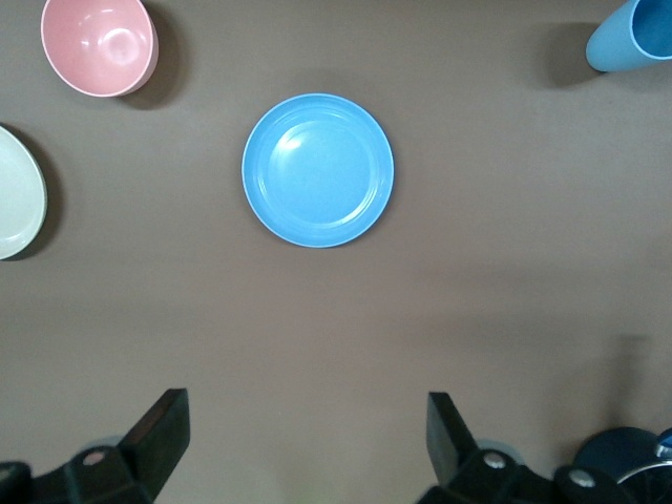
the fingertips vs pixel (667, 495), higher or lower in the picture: higher
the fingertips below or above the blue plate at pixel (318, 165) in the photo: below
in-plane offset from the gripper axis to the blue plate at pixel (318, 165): 1.2 cm to the left and 13.3 cm up
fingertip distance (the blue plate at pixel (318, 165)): 42.3 cm
